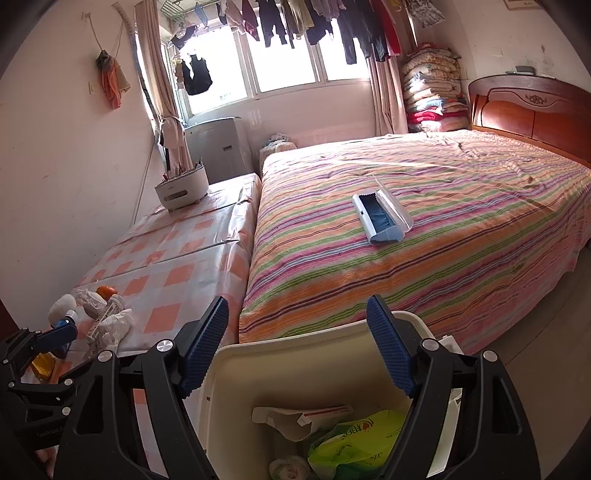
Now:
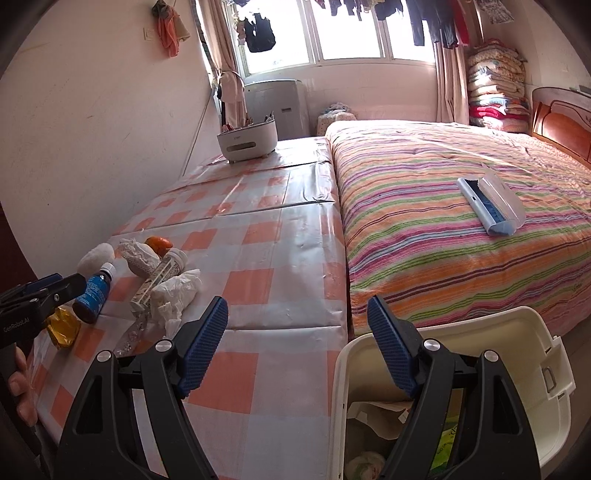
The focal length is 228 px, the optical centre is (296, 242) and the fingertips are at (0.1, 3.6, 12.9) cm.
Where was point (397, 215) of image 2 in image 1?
[284, 244]
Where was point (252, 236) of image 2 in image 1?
[171, 278]
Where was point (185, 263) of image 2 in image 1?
[124, 305]
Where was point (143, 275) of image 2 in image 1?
[94, 316]
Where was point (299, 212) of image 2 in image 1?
[208, 254]
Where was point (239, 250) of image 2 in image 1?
[161, 291]
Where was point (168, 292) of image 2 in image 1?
[107, 325]
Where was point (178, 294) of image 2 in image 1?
[114, 327]
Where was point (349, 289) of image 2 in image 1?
[240, 314]
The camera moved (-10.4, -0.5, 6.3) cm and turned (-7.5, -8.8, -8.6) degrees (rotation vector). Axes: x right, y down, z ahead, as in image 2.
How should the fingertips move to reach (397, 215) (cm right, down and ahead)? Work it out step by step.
Match in image 1: (284, 244)
Lens distortion: too large to triangulate
Depth ≈ 30.5 cm
Right of the camera ≈ 14.5 cm
Down from the camera ≈ -3.9 cm
Offset = (right, down, depth) - fingertips = (14.5, -3.9, 30.5) - (0.1, 3.6, 12.9) = (14.4, -7.5, 17.6) cm
If I closed now, would that point be between the fingertips? no
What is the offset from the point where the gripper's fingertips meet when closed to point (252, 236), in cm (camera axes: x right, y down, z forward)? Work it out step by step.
Match in image 1: (171, 278)
Lens distortion: too large to triangulate
Depth ≈ 33.2 cm
Right of the camera ≈ -6.5 cm
Down from the camera ≈ -1.0 cm
Offset = (right, down, depth) - fingertips = (-6.5, -1.0, 33.2) - (0.1, 3.6, 12.9) = (-6.6, -4.6, 20.3) cm
If I closed now, would that point be between the fingertips? no
